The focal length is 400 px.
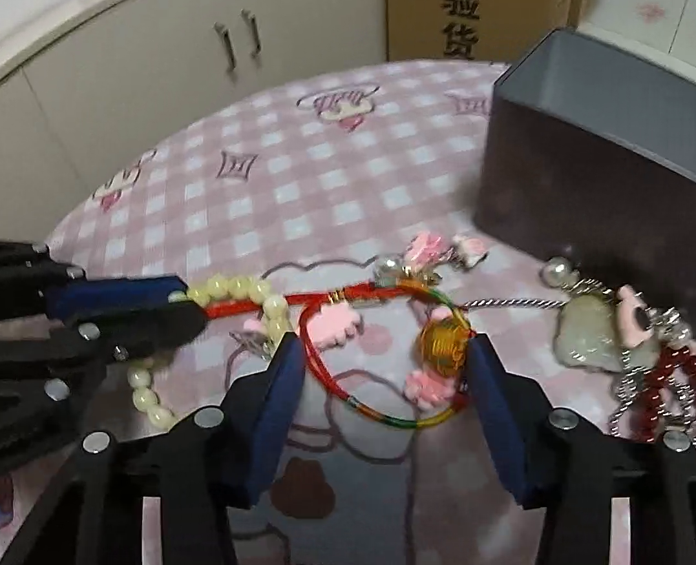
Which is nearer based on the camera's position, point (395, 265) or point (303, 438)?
point (303, 438)

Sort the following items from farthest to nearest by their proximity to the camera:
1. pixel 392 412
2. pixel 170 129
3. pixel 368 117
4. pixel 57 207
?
pixel 170 129, pixel 57 207, pixel 368 117, pixel 392 412

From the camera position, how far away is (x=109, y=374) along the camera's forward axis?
0.143 meters

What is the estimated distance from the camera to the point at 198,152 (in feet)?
0.720

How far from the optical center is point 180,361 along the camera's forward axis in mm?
145

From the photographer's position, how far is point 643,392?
0.109 meters

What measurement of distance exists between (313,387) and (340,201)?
8.9 cm

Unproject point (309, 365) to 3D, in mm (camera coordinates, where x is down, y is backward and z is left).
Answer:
(29, -138, 14)

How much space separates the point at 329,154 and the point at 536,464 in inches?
7.03

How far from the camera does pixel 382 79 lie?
9.65 inches

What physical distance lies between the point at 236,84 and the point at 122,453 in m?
0.773

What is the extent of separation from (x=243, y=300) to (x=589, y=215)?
0.135 meters

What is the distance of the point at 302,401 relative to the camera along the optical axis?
0.134m

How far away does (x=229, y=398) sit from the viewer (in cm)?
9.3

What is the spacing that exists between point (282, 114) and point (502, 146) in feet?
0.503

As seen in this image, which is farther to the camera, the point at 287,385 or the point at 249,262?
the point at 249,262

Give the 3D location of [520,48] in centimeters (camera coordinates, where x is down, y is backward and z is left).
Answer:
(-56.1, -77.6, -41.0)

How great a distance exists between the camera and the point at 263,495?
0.379ft

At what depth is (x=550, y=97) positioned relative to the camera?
17.8 cm

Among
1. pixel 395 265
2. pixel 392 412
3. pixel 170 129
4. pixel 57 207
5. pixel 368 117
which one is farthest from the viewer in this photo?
pixel 170 129

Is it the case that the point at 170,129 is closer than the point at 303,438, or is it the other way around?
the point at 303,438

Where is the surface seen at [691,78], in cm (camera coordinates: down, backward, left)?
(-65.9, -82.6, -114.4)

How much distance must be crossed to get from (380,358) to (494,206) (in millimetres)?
75
